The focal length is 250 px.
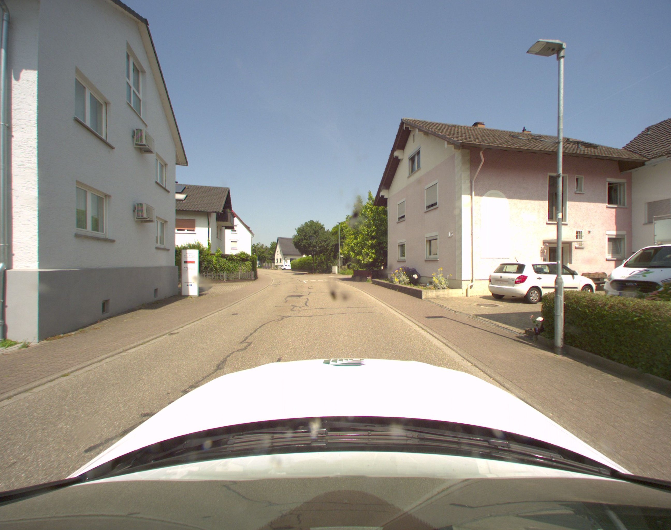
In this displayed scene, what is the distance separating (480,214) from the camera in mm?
11114

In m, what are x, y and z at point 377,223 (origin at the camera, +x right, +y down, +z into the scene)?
(3.08, -3.33, 21.07)

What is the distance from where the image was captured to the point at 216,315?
8.09 meters

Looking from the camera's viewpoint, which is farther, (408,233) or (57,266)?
(408,233)

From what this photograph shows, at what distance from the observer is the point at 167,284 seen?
11.7m

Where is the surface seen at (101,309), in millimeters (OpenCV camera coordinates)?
(-6519, 1249, 6850)

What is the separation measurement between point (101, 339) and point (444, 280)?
1198cm

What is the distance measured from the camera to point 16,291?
16.0ft

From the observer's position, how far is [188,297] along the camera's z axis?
12061mm

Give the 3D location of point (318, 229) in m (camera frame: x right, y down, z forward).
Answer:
(-3.17, -4.85, 36.64)

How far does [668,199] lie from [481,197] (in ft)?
29.1

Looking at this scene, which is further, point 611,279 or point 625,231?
point 625,231

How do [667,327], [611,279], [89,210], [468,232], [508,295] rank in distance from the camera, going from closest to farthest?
[667,327]
[89,210]
[611,279]
[508,295]
[468,232]

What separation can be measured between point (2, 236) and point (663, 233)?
2012 cm

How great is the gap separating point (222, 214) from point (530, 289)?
1094 inches

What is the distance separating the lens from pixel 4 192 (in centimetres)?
480

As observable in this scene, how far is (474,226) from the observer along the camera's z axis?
36.0 ft

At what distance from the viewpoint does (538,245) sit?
11677mm

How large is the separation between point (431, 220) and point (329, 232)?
27773mm

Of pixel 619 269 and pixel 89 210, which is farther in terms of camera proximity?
pixel 619 269

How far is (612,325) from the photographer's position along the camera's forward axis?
3353mm

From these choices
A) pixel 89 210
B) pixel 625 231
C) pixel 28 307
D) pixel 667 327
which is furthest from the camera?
pixel 625 231

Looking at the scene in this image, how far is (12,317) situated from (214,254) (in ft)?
60.8
